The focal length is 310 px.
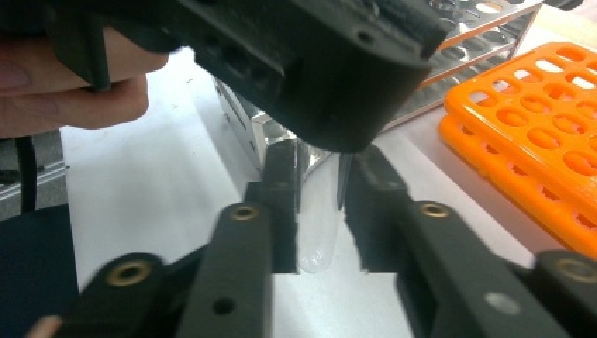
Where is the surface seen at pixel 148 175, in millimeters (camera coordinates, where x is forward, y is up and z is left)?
(246, -5, 121)

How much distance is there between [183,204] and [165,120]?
102mm

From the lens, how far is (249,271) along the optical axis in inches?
2.19

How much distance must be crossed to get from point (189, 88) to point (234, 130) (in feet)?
0.302

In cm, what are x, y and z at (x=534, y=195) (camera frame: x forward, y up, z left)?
(18.6, -1.6, -14.5)

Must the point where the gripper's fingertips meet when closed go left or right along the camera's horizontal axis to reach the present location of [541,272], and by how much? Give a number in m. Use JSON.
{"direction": "right", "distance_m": 0.038}

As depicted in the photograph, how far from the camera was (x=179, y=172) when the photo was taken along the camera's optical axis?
246 millimetres

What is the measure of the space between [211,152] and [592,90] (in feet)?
0.905

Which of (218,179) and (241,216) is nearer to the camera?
(241,216)

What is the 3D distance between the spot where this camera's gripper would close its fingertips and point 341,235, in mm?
101

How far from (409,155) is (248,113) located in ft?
0.443

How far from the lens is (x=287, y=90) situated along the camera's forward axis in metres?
0.052

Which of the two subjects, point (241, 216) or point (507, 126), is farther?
point (507, 126)

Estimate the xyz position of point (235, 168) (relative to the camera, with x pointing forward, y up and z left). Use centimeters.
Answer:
(24.5, 0.0, 5.0)

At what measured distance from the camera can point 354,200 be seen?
88mm

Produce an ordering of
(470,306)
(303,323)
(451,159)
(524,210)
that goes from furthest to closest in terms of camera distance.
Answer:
(451,159) > (524,210) > (303,323) > (470,306)

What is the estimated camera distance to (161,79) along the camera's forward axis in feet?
1.072

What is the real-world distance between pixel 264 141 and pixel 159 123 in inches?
5.65

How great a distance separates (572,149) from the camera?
0.174 metres

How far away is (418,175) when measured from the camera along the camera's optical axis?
0.752 ft

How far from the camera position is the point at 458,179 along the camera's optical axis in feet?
0.737

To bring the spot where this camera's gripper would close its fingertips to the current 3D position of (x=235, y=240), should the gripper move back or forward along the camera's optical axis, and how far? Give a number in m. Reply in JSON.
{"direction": "back", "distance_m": 0.048}

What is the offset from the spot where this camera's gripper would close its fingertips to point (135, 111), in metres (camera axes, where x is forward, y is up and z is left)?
(0.033, 0.034, 0.086)

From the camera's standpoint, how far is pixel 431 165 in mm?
235

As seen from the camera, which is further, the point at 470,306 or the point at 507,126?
the point at 507,126

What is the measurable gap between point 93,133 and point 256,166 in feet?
0.553

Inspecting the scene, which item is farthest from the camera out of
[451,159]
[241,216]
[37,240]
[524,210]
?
[37,240]
